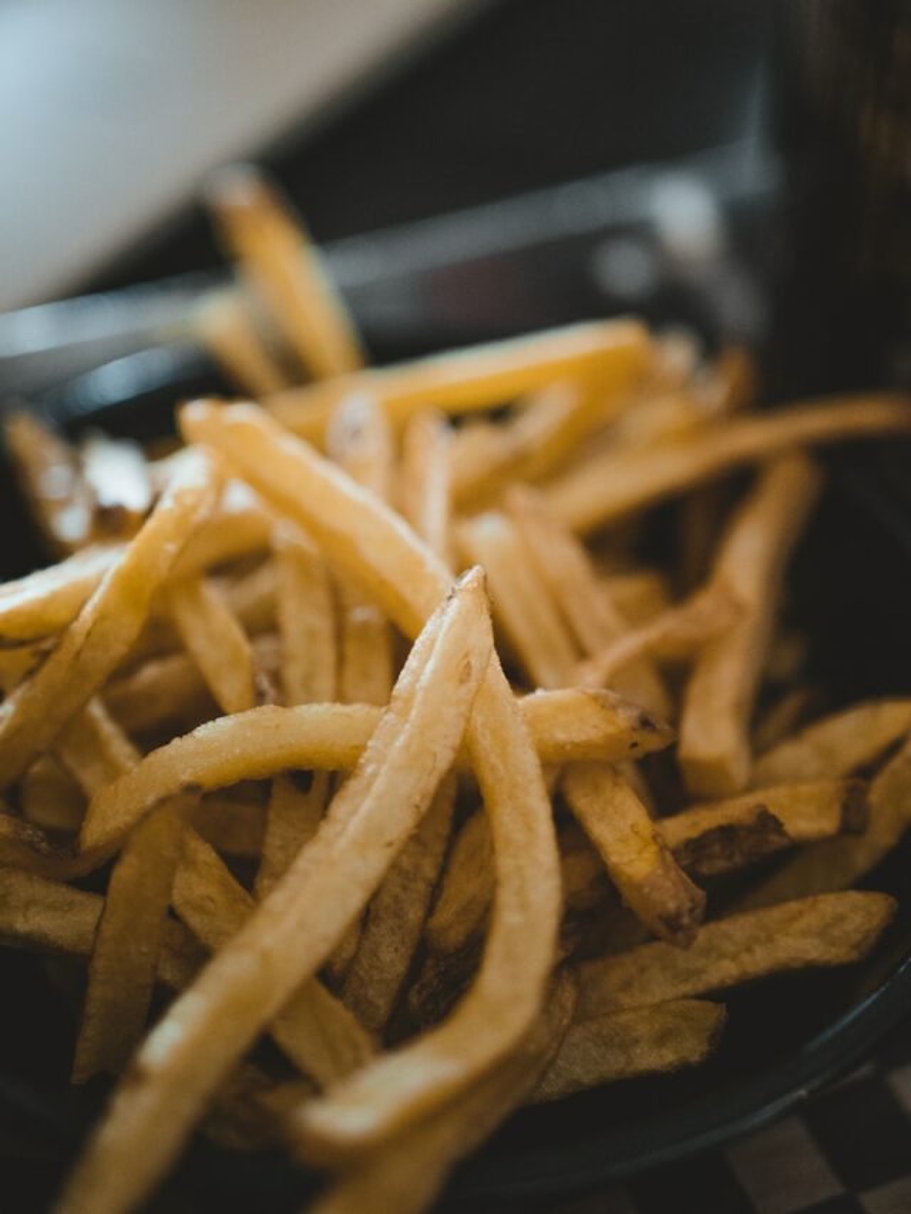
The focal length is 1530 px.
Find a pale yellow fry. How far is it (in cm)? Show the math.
Position in the image: (494, 773)
Opposite edges: (261, 414), (494, 1058)
Span in pixels = sqrt((494 - 261)^2 + (1058 - 414)^2) = 685 px
Real span: about 8.8 cm
Depth = focal length * real span / span in pixels = 1530 * 8.8 / 685 = 19.7 cm
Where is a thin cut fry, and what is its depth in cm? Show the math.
Position in the image: (483, 375)
Opposite edges: (269, 409), (648, 346)
Span in pixels = sqrt((648 - 269)^2 + (409 - 346)^2) = 384 px
Real span: about 7.6 cm
Depth = focal length * real span / span in pixels = 1530 * 7.6 / 384 = 30.3 cm
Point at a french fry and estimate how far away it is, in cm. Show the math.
Position in the image: (346, 745)
Opposite edges: (94, 796), (662, 723)
Span in pixels = sqrt((662 - 94)^2 + (796 - 723)^2) = 573 px
Real span: about 7.7 cm
Depth = focal length * real span / span in pixels = 1530 * 7.7 / 573 = 20.6 cm
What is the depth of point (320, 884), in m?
0.186
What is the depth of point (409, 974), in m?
0.208
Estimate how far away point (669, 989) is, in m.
0.207
